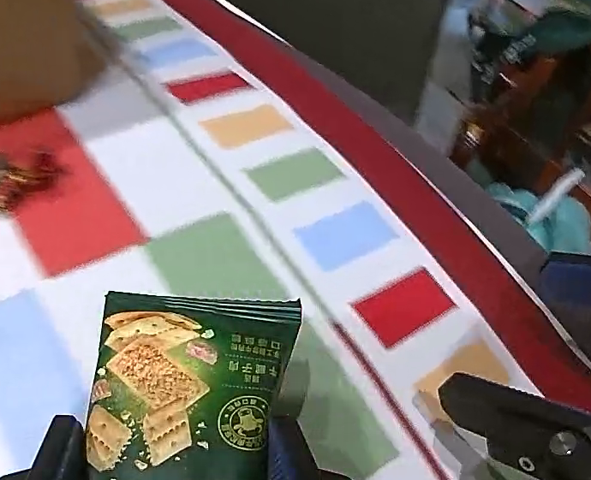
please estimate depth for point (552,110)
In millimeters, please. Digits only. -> 497
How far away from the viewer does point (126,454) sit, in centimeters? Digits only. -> 10.1
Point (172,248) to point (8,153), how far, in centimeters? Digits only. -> 9.1
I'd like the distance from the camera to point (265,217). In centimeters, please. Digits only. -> 20.9
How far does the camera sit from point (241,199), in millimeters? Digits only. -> 213
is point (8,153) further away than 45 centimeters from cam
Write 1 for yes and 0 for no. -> 0
